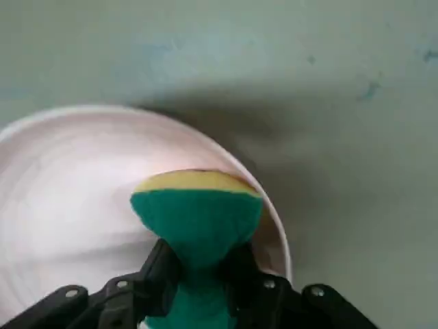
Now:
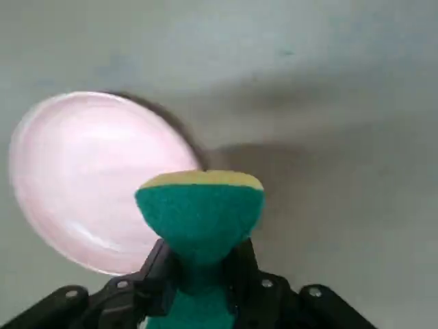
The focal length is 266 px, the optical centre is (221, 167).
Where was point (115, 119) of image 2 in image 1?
[141, 159]
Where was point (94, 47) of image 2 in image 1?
[112, 39]
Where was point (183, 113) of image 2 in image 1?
[255, 149]
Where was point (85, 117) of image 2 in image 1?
[88, 155]
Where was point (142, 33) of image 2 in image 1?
[200, 18]
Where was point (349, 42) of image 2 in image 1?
out of view
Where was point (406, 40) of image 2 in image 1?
out of view
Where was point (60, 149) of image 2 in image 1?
[39, 206]
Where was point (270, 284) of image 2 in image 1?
on the gripper
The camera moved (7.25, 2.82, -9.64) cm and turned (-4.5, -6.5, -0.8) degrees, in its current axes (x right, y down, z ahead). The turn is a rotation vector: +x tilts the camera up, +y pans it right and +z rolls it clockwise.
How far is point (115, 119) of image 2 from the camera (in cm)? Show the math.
Match in image 1: (141, 159)
Lens distortion: small
Corrected for the turn = (141, 159) rotated by (4.5, 6.5, 0.8) degrees = (173, 138)
Parallax in x = 173 - 115 = 58 px
Pixels from centre = 173 - 221 = -48 px
Depth = (focal length · move right - pixels from centre · move ahead) / parallax = (266 · 7.25 - (-48) · (-9.64)) / 58 = (1928.5 - 462.72) / 58 = 1465.78 / 58 = 25.3 cm
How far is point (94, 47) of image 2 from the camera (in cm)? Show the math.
Match in image 1: (112, 39)
Lens distortion: small
Corrected for the turn = (112, 39) rotated by (4.5, 6.5, 0.8) degrees = (144, 17)
Parallax in x = 144 - 94 = 50 px
Pixels from centre = 144 - 221 = -77 px
Depth = (focal length · move right - pixels from centre · move ahead) / parallax = (266 · 7.25 - (-77) · (-9.64)) / 50 = (1928.5 - 742.28) / 50 = 1186.22 / 50 = 23.7 cm
